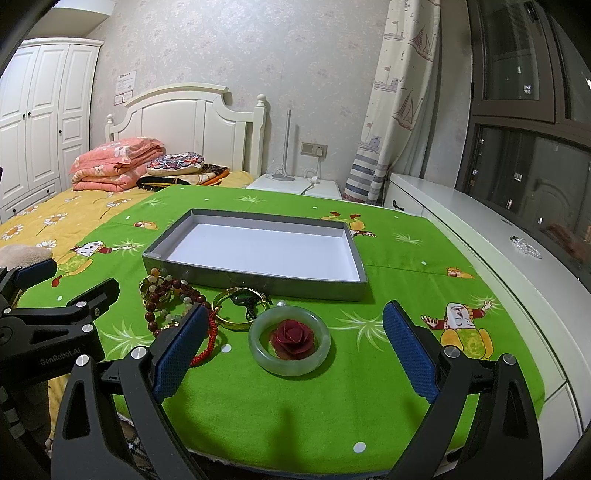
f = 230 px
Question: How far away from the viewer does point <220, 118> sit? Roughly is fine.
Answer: roughly 1.32 m

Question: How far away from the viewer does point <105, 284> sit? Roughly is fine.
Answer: roughly 0.11 m

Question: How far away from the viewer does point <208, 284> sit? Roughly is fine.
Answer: roughly 0.26 m

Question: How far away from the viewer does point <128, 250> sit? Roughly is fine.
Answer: roughly 0.30 m

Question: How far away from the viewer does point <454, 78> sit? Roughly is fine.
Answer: roughly 0.69 m

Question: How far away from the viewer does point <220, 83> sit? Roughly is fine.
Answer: roughly 1.23 m

